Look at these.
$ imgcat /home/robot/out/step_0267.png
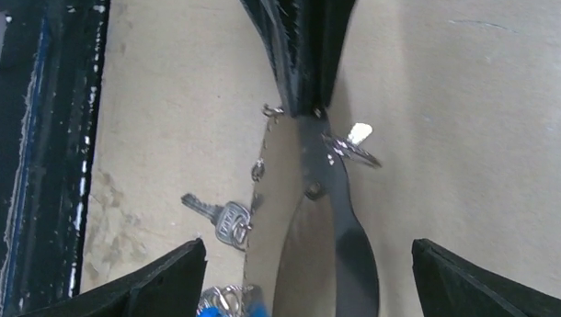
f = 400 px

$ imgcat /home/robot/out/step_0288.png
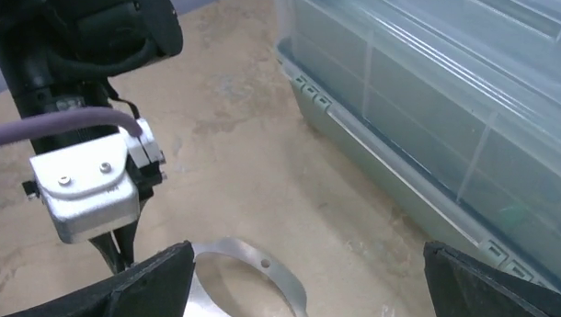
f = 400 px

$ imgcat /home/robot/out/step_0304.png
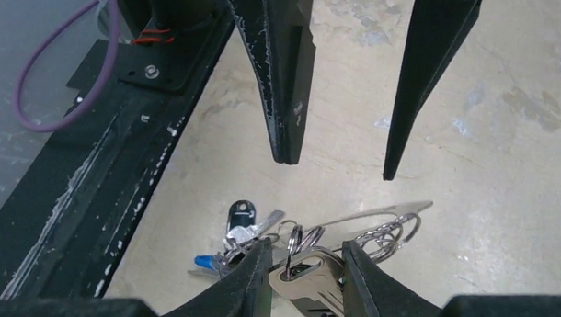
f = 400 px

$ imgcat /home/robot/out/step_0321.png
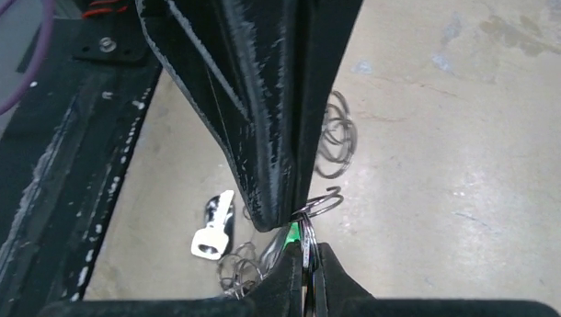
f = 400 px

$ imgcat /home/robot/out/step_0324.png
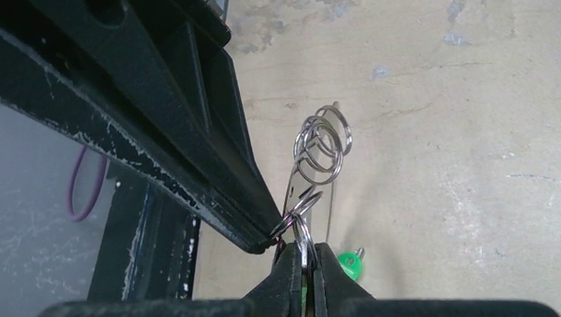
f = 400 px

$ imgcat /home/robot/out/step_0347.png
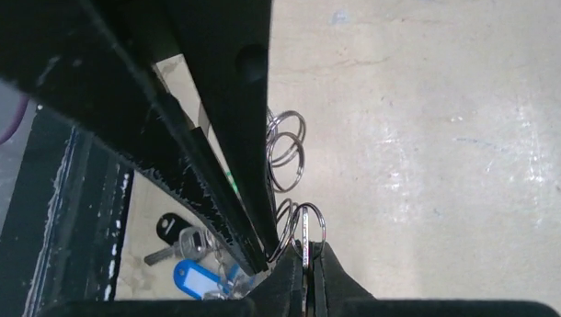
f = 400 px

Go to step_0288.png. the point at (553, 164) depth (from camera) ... 200 mm
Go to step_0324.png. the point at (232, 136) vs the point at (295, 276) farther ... the point at (232, 136)
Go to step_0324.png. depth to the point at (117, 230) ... 406 mm
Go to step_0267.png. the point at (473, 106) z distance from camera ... 200 mm
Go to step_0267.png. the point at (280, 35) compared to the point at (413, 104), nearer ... the point at (280, 35)
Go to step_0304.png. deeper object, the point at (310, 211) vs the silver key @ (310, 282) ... the point at (310, 211)
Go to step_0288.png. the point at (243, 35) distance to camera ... 662 mm
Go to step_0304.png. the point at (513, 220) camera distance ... 308 mm
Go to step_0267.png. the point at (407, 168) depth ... 208 mm
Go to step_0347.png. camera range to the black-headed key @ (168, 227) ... 313 mm
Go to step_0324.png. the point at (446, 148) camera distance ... 290 mm
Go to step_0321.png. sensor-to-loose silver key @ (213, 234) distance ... 298 mm
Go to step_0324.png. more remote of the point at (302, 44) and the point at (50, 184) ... the point at (50, 184)
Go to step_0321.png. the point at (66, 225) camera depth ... 312 mm
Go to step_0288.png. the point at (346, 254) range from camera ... 406 mm
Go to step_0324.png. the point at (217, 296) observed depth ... 323 mm
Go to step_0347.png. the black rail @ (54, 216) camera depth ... 343 mm
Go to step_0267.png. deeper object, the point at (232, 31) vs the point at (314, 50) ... the point at (232, 31)
